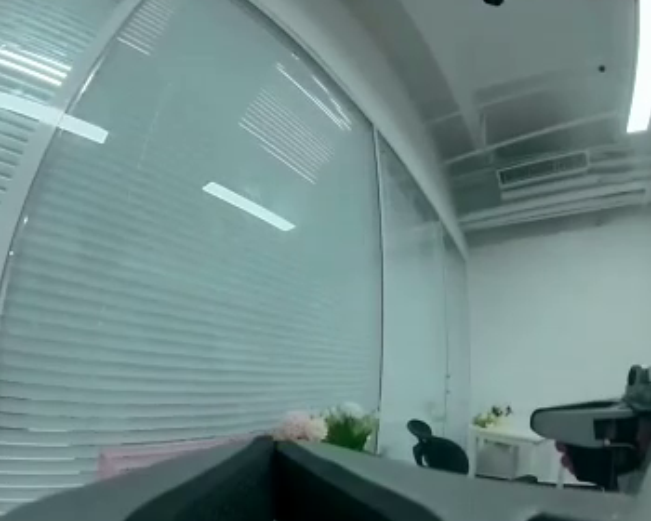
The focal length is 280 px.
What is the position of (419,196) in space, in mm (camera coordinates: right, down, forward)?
(630, -434, 1897)

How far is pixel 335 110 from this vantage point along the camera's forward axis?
3.699 ft

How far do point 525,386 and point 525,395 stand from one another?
95 mm

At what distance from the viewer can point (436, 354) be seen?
163.3cm

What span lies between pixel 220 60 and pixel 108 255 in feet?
1.986

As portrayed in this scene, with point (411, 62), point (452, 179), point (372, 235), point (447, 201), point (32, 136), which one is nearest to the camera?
point (32, 136)

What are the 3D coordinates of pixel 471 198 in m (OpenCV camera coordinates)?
(1.797, -0.790, 3.396)

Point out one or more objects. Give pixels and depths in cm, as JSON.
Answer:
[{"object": "organizer", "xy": [131, 460], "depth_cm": 26.9}]

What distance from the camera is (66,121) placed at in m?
0.325

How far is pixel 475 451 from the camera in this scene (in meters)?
1.901

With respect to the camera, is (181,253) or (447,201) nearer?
(181,253)

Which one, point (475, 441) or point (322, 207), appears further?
point (475, 441)

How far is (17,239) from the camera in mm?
247

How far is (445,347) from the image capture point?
6.055ft

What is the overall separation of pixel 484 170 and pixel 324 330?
132.29 inches

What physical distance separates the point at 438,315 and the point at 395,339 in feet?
2.507

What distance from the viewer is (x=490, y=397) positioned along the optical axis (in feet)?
8.610

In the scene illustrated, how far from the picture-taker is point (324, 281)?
0.801 metres
